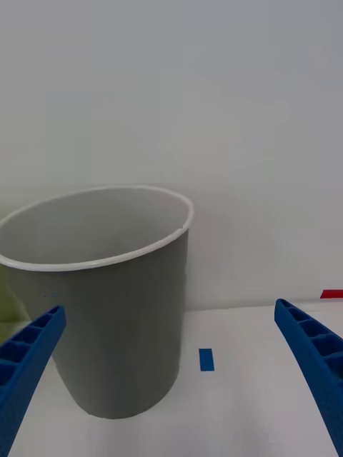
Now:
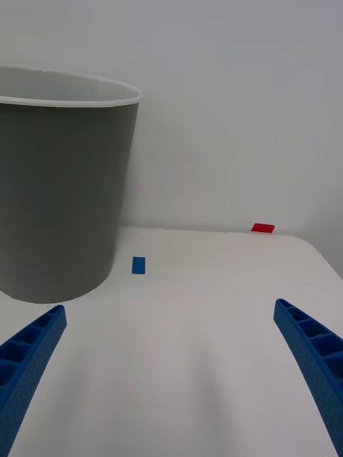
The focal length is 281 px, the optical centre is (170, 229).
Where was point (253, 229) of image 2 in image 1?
[322, 296]
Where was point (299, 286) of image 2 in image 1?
out of view
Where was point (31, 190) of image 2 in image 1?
[100, 328]
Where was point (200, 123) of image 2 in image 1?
[247, 207]
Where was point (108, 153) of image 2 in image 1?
[167, 279]
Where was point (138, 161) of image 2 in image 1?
[191, 249]
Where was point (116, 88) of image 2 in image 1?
[163, 198]
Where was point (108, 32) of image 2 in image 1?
[150, 149]
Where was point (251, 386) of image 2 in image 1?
out of view
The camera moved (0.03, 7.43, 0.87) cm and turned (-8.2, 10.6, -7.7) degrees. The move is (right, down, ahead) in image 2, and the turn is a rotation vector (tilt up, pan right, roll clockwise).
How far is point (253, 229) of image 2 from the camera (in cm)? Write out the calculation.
Match in image 1: (322, 296)
Lens distortion: small
Without the rotation = (322, 296) rotated by (8.2, -10.6, 7.7) degrees = (251, 266)
Parallax in y = 266 - 229 = 37 px
Pixels from centre = 266 - 229 = 37 px
Depth = (focal length * move down - pixels from centre * move ahead) / parallax = (281 * 7.43 - 37 * 0.87) / 37 = (2087.83 - 32.19) / 37 = 2055.64 / 37 = 55.6 cm
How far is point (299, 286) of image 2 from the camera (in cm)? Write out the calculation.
Match in image 1: out of view, so can't triangulate
Depth ~ 42.6 cm
